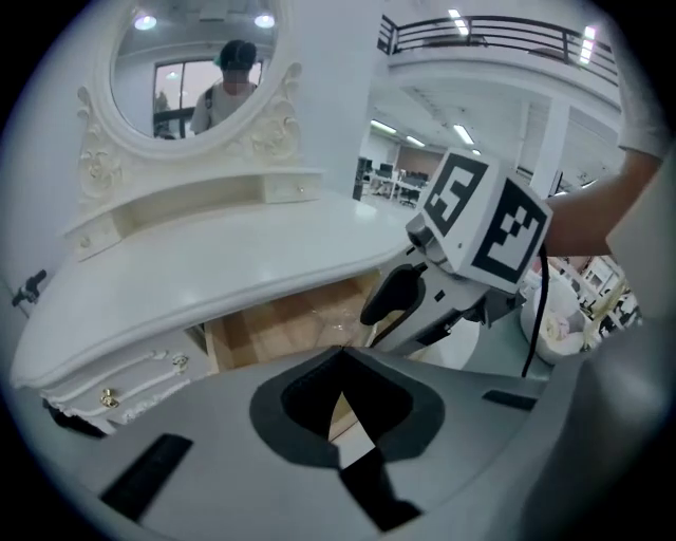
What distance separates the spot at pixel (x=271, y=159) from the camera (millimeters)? 409 millimeters
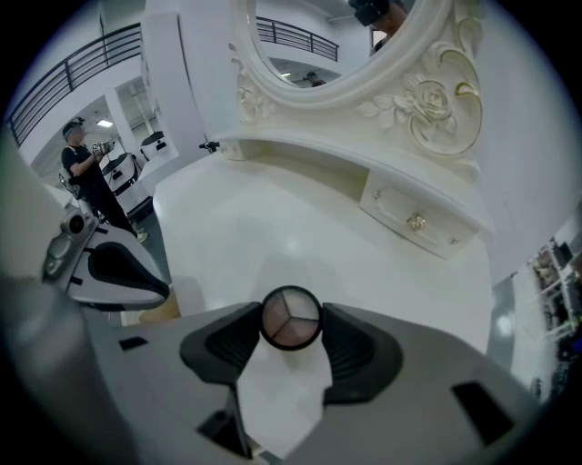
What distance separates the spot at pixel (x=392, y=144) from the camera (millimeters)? 195 millimeters
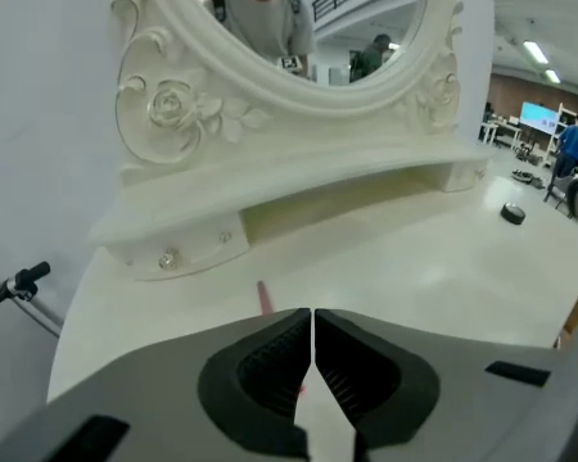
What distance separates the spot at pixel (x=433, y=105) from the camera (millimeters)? 294 millimeters
